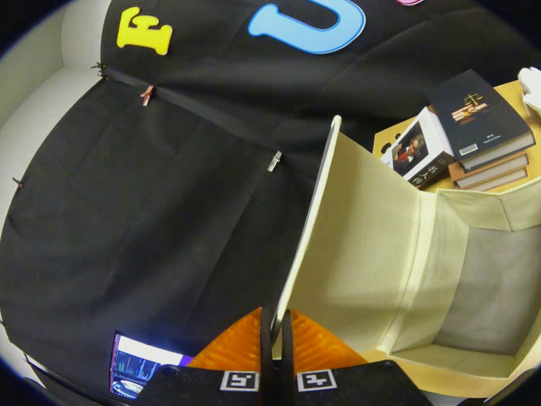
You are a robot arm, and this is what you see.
Along the camera's viewing axis, the spot at pixel column 279, row 264 is 37.8 inches out.
The depth of the spot at pixel column 392, row 153 is 23.8 inches.
The depth of the spot at pixel column 202, row 305 is 30.5 inches.
The direct distance between the spot at pixel column 279, row 264 and the spot at pixel column 392, row 153 works out to 26.7 inches.
The depth gap between the spot at pixel column 178, row 236 and the farther spot at pixel column 249, row 146 is 9.9 inches.
The actual distance between the spot at pixel column 202, row 305 and the spot at pixel column 432, row 333 is close to 30.5 inches.
